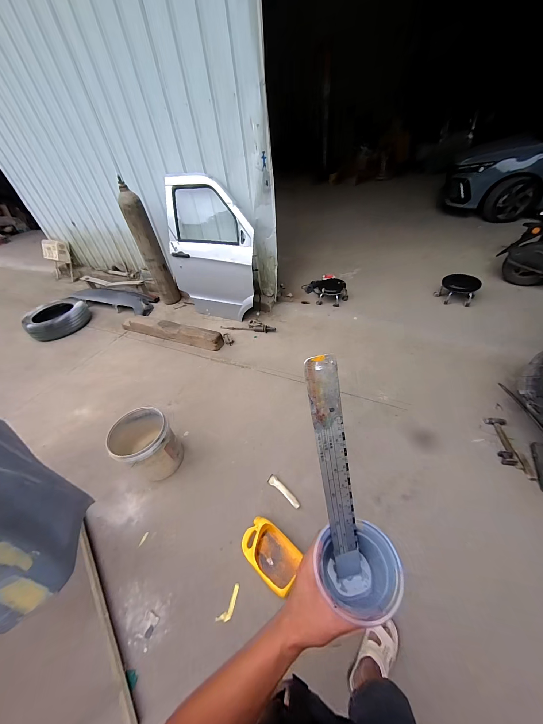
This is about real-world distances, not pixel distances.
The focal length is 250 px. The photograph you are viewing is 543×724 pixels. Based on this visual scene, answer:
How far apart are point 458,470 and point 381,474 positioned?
38.9 cm

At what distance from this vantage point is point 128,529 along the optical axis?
127.7 centimetres

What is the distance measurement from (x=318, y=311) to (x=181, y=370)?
4.461 ft

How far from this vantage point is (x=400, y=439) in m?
1.459

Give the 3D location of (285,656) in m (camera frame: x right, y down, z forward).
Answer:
(0.016, 0.341, 0.288)

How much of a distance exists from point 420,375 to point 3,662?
2519 millimetres

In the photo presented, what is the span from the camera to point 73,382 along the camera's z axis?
195.9 centimetres

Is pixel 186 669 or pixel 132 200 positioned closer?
pixel 186 669

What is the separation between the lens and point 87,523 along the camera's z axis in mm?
1266

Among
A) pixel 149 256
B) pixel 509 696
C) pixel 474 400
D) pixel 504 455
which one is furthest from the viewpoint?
pixel 149 256

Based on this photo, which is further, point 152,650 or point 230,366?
point 230,366

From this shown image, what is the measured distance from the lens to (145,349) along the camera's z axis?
7.324 ft

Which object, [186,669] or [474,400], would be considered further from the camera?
[474,400]

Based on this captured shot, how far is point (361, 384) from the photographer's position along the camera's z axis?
190.4 cm

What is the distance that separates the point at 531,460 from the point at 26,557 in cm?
220.6

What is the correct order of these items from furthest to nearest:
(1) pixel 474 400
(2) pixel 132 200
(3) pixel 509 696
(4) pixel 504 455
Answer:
(2) pixel 132 200
(1) pixel 474 400
(4) pixel 504 455
(3) pixel 509 696

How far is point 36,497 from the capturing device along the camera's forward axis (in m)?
0.844

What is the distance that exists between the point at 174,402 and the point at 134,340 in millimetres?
891

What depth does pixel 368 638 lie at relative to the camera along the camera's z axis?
93.1 cm

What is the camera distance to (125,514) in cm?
132.6

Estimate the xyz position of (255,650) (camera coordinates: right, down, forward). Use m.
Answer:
(-0.018, 0.343, 0.295)

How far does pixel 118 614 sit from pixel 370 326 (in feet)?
7.719

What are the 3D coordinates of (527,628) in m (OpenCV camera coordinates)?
(0.989, 1.027, 0.960)
